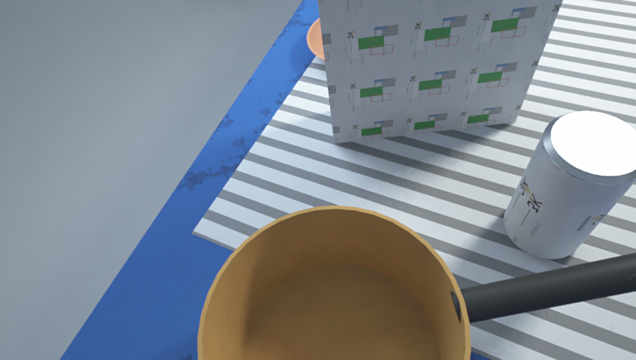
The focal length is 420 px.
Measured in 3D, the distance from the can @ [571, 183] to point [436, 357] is 6.5 in.
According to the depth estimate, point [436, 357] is 13.0 in from the camera.
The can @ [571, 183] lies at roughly 11.3 in from the camera.
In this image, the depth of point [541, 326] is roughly 13.4 in.
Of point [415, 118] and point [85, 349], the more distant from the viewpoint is point [415, 118].
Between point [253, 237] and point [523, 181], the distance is 8.7 in.
